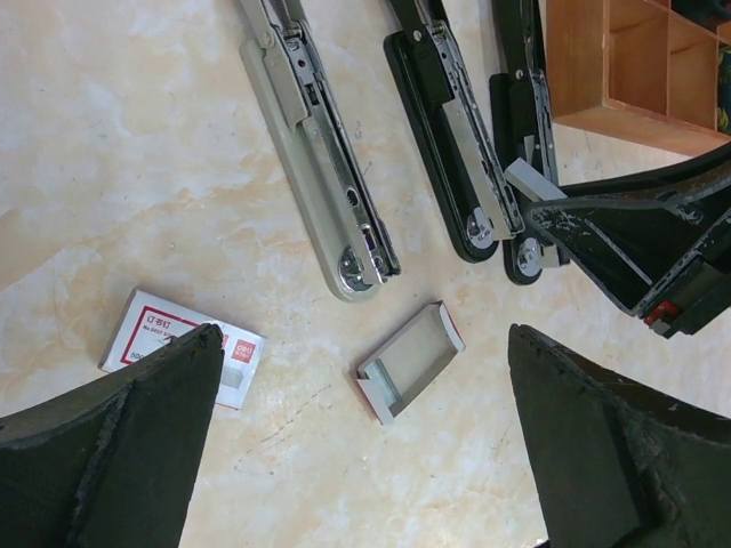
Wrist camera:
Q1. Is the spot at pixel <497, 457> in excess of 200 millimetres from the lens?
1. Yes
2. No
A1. 1

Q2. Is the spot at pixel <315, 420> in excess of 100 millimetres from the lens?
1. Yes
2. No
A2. 1

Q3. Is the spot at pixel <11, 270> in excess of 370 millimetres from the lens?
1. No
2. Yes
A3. 1

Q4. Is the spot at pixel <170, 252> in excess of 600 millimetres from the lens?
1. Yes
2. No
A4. 2

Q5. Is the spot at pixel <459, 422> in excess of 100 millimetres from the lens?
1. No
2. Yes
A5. 2

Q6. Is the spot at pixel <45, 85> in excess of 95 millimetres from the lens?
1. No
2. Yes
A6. 2

